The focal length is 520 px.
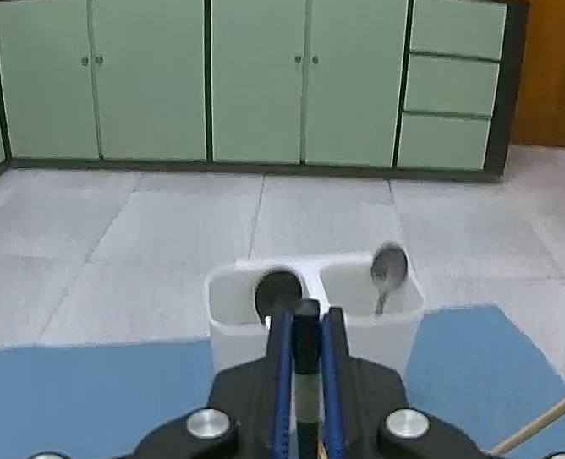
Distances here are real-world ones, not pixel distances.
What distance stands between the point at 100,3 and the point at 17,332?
1.24 meters

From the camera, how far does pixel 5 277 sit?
139.9 centimetres

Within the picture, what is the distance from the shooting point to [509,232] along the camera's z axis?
1.70 meters

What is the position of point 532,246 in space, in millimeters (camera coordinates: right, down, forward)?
(844, 66, 1621)

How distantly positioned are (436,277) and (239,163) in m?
0.94

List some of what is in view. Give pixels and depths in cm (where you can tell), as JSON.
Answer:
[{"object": "dark spoon", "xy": [278, 292]}, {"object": "silver spoon", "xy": [386, 275], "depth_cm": 39.0}, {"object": "blue mat", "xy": [66, 422], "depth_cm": 38.6}, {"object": "white two-compartment utensil holder", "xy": [222, 321]}]

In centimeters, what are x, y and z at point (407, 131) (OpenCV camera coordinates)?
(48.1, -37.6, 194.4)

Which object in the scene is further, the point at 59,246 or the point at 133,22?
the point at 133,22

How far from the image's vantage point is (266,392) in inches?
3.60

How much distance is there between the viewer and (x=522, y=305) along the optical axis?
52.91 inches

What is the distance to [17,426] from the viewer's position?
1.228 feet

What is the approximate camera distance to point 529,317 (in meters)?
1.29

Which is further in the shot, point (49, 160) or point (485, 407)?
point (49, 160)

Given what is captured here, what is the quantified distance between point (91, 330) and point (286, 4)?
49.70 inches

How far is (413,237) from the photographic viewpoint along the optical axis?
1664mm

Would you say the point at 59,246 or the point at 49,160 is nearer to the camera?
the point at 59,246

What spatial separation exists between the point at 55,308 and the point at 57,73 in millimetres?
1061

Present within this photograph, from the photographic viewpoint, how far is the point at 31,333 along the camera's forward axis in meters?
1.20
